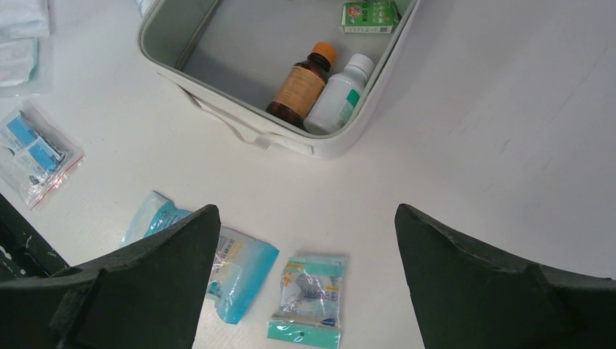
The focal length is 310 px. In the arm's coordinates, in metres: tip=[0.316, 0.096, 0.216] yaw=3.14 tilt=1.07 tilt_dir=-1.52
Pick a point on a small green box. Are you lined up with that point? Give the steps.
Small green box: at (368, 16)
Where the gripper would land, going straight down: (328, 222)
Error right in the picture ~ 0.054 m
Error up in the picture ~ 0.240 m
Picture right, in the arm's axes = (cos(yaw), sin(yaw)) = (cos(3.14), sin(3.14)) = (-1.000, 0.002)
Picture up, in the arm's axes = (-sin(yaw), cos(yaw)) = (-0.002, -1.000)
Move = error right * picture right + error up * picture up = 0.054 * (-1.000, 0.002) + 0.240 * (-0.002, -1.000) = (-0.054, -0.240) m
Goal = tip + move = (0.316, 0.096) + (-0.054, -0.240) = (0.262, -0.144) m
Length of the move = sqrt((-0.054)**2 + (-0.240)**2) = 0.246 m
Lined up (within 0.02 m)? 0.246 >= 0.02, so no
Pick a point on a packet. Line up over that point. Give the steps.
Packet: at (304, 323)
Where the gripper would land, going straight down: (328, 222)
Error right in the picture ~ -0.026 m
Error up in the picture ~ -0.106 m
Picture right, in the arm's axes = (cos(yaw), sin(yaw)) = (cos(3.14), sin(3.14)) = (-1.000, 0.002)
Picture up, in the arm's axes = (-sin(yaw), cos(yaw)) = (-0.002, -1.000)
Move = error right * picture right + error up * picture up = -0.026 * (-1.000, 0.002) + (-0.106) * (-0.002, -1.000) = (0.026, 0.106) m
Goal = tip + move = (0.316, 0.096) + (0.026, 0.106) = (0.342, 0.202) m
Length of the move = sqrt(0.026**2 + 0.106**2) = 0.109 m
Lined up already (within 0.02 m)? 0.109 >= 0.02, so no
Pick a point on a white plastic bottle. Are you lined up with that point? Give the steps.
White plastic bottle: at (327, 118)
Where the gripper would land, going straight down: (328, 222)
Error right in the picture ~ 0.004 m
Error up in the picture ~ 0.107 m
Picture right, in the arm's axes = (cos(yaw), sin(yaw)) = (cos(3.14), sin(3.14)) = (-1.000, 0.002)
Picture up, in the arm's axes = (-sin(yaw), cos(yaw)) = (-0.002, -1.000)
Move = error right * picture right + error up * picture up = 0.004 * (-1.000, 0.002) + 0.107 * (-0.002, -1.000) = (-0.004, -0.107) m
Goal = tip + move = (0.316, 0.096) + (-0.004, -0.107) = (0.312, -0.011) m
Length of the move = sqrt((-0.004)**2 + (-0.107)**2) = 0.107 m
Lined up (within 0.02 m)? 0.107 >= 0.02, so no
